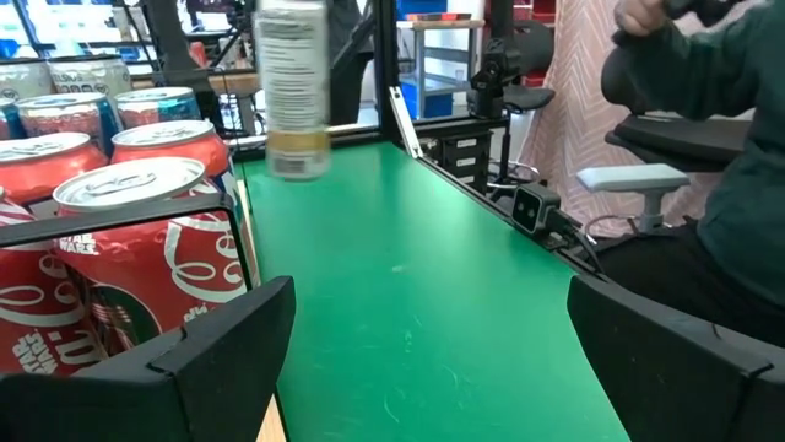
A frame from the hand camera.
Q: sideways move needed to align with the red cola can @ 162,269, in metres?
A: Left: 0.078 m
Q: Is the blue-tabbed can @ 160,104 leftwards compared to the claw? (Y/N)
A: Y
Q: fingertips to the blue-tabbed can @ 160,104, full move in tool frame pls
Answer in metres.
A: Left: 0.182 m, up: 0.039 m, forward: 0.200 m
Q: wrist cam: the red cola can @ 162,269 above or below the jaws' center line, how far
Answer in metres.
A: Up: 0.004 m
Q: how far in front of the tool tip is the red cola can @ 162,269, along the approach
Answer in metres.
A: 0.007 m
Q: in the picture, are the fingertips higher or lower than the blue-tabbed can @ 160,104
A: Lower
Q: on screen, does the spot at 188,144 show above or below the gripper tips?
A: Above
